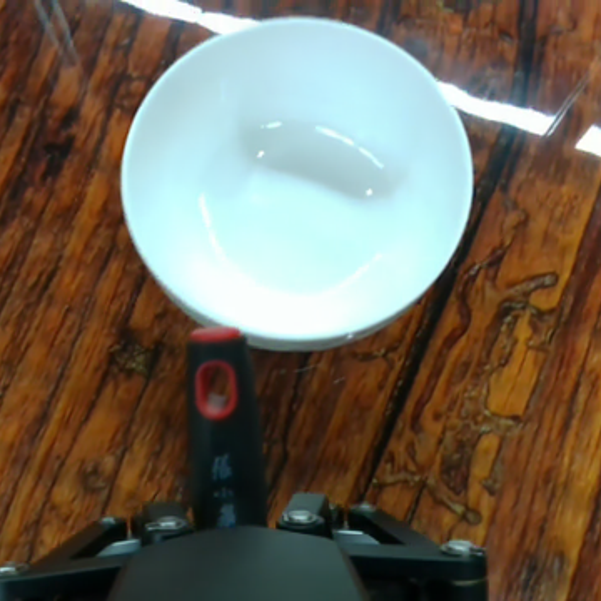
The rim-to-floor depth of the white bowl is 2.4 inches.
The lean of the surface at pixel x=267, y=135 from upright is 43°.
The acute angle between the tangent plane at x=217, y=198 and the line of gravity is 58°.
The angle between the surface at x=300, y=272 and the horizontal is 3°.
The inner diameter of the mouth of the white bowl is 5.7 inches.
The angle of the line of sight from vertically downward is 17°.
